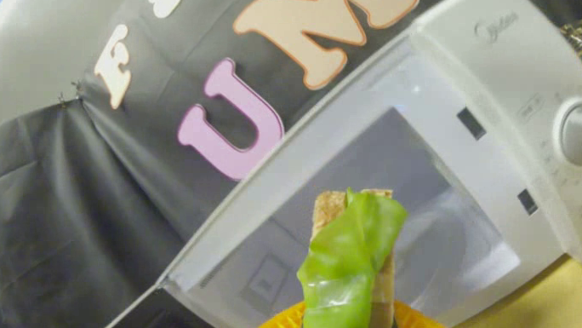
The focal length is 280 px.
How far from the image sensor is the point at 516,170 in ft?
0.434

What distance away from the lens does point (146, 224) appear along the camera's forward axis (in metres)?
0.838

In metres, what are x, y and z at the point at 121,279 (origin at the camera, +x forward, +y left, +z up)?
(0.641, 0.534, -0.363)

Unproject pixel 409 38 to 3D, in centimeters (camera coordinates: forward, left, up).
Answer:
(13.1, -6.3, 8.3)

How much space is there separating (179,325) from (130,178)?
2.794 ft

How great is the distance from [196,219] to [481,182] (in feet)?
2.712

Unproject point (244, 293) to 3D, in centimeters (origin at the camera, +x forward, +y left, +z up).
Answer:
(29.5, 6.3, -17.3)

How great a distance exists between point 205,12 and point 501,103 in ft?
2.525

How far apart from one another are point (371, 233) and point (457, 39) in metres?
0.115

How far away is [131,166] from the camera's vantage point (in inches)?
34.54

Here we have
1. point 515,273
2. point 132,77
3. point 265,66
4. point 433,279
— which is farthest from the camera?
point 132,77

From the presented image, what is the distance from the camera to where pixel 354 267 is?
3.61 inches

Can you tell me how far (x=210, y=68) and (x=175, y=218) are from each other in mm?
549

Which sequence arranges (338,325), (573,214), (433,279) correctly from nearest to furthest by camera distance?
(338,325) → (573,214) → (433,279)

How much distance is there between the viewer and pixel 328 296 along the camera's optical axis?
0.088 metres

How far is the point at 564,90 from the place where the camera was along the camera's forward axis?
0.288 ft

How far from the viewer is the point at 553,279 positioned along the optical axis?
0.136 meters

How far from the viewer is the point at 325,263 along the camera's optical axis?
0.095 metres

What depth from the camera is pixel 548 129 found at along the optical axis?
0.097m

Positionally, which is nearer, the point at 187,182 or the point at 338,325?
the point at 338,325

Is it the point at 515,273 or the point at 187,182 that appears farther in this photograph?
the point at 187,182

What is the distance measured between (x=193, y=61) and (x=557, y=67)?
2.496 ft

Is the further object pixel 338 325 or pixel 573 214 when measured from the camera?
pixel 573 214
